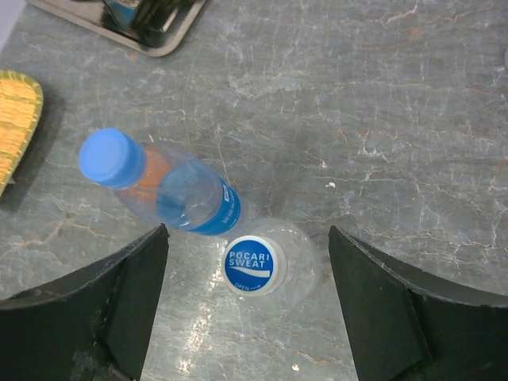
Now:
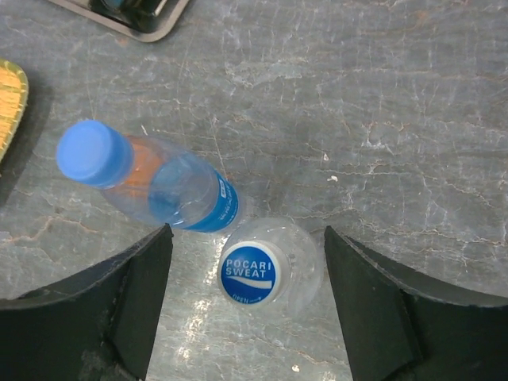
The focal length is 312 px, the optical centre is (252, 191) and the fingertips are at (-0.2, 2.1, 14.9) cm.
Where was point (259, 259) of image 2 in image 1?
[259, 251]
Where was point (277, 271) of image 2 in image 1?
[275, 262]
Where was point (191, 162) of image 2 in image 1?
[197, 167]
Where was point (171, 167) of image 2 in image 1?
[179, 172]
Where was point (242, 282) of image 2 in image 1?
[243, 271]
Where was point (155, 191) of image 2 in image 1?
[163, 194]
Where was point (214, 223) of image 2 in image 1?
[218, 226]
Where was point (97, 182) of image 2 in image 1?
[114, 183]
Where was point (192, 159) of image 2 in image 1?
[198, 165]
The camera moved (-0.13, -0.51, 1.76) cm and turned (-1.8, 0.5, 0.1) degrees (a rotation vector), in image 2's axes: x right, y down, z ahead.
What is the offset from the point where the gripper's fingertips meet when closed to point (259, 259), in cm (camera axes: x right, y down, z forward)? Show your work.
In image 1: (259, 251)
Lens distortion: small
Corrected for the turn = (259, 251) rotated by (1.8, -0.5, -0.1) degrees = (256, 241)
Shift in y = 241 − 259 = -18 px
Pixels from centre = 241 − 191 = 50 px
Depth = (focal length × move down − pixels from centre × move ahead) / shift = (312 × (-0.51) − 50 × 1.76) / (-18) = (-159.12 − 88) / (-18) = -247.12 / (-18) = 13.7 cm
Right of the camera = (x − centre x) × depth / focal length = (259 − 252) × 13.7 / 312 = 0.3 cm
Down from the camera = (y − centre y) × depth / focal length = (259 − 191) × 13.7 / 312 = 3.0 cm
Offset = (right, down, depth) − fingertips = (0.3, 3.0, 13.7) − (-0.2, 2.1, 14.9) = (0.5, 0.9, -1.2) cm
Would the fingertips close on that exact spot? yes
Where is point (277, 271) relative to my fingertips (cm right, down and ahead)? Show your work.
In image 1: (275, 262)
Lens distortion: small
Corrected for the turn = (275, 262) rotated by (1.8, -0.5, -0.1) degrees = (272, 252)
Shift in y = 252 − 271 = -19 px
Pixels from centre = 252 − 191 = 61 px
Depth = (focal length × move down − pixels from centre × move ahead) / shift = (312 × (-0.51) − 61 × 1.76) / (-19) = (-159.12 − 107.36) / (-19) = -266.48 / (-19) = 14.0 cm
Right of the camera = (x − centre x) × depth / focal length = (277 − 252) × 14.0 / 312 = 1.1 cm
Down from the camera = (y − centre y) × depth / focal length = (271 − 191) × 14.0 / 312 = 3.6 cm
Offset = (right, down, depth) − fingertips = (1.1, 3.6, 14.0) − (-0.2, 2.1, 14.9) = (1.3, 1.5, -0.9) cm
Would the fingertips close on that exact spot? yes
